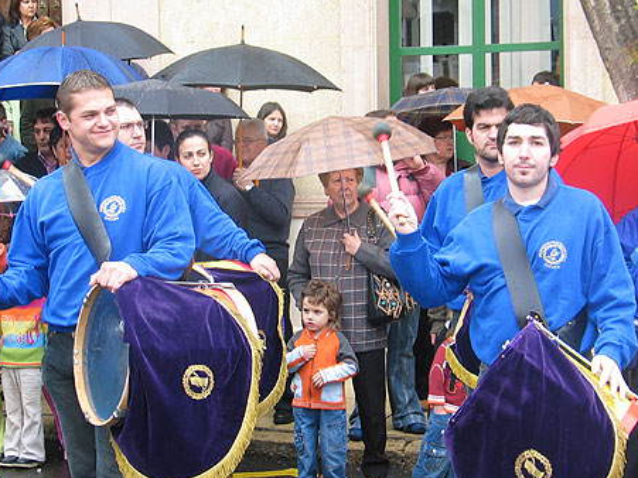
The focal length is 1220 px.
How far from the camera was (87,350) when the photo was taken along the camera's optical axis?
4543 millimetres

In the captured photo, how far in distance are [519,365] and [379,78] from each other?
22.9 feet

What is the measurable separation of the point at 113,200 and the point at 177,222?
0.26 metres

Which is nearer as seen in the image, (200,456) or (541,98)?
(200,456)

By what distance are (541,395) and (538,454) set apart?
196 mm

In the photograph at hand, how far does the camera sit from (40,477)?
7273 mm

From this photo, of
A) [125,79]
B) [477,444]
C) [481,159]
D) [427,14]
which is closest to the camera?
[477,444]

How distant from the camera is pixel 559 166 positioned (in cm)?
604

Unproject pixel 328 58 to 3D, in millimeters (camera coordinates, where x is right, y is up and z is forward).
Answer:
(88, 1598, 10813)

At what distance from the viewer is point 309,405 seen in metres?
6.57

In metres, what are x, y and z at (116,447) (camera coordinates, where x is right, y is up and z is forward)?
(-0.74, -0.76, 4.45)

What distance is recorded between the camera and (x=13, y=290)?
468cm

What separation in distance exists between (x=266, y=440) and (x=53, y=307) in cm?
322

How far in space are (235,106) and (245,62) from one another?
442mm

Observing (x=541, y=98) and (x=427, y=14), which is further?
(x=427, y=14)

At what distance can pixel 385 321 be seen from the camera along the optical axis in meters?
6.77

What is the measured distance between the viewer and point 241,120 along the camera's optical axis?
8757 mm

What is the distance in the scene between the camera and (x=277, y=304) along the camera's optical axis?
6.10 meters

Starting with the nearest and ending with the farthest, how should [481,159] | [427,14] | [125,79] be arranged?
1. [481,159]
2. [125,79]
3. [427,14]

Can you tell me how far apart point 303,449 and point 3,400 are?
230 centimetres

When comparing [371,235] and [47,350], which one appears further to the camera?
[371,235]

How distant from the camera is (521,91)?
7.92 meters

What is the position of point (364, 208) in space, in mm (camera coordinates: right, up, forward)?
(256, 172, 6929)
